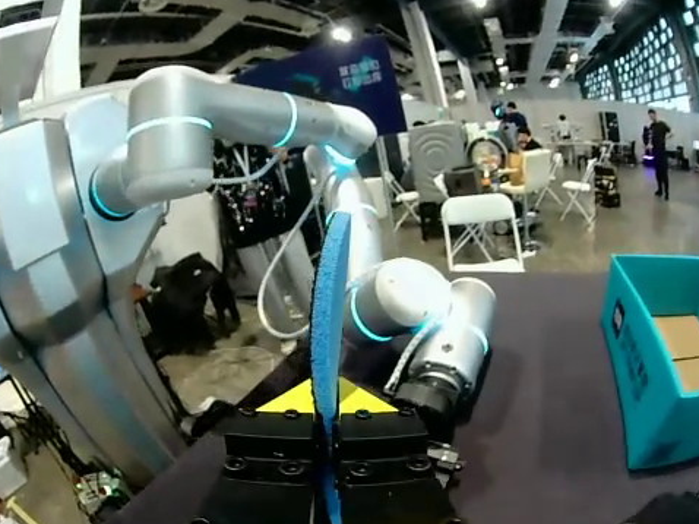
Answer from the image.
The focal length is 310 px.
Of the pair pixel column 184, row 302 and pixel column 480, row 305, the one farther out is pixel column 184, row 302.
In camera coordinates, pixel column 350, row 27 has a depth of 4.78 meters.
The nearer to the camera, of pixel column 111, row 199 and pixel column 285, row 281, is pixel column 111, row 199.
